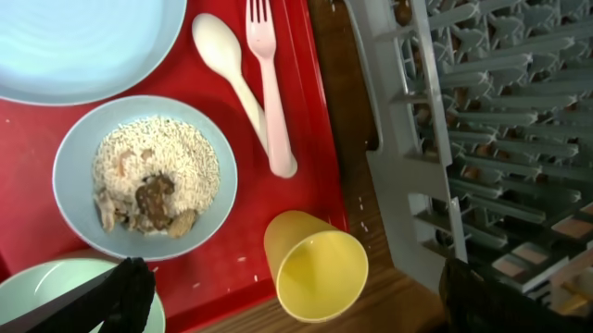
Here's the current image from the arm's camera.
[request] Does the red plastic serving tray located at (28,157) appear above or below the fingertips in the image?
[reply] above
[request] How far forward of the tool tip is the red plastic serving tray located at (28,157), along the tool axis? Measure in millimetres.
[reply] approx. 133 millimeters
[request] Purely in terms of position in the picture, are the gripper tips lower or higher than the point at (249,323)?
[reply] higher
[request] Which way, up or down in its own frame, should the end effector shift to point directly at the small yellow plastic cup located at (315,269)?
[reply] down
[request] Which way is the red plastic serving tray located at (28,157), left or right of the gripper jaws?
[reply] left
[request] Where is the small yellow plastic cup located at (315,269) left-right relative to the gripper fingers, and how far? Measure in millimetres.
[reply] right by 17 millimeters
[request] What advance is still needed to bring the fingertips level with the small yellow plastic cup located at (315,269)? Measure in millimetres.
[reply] approx. 129 millimeters
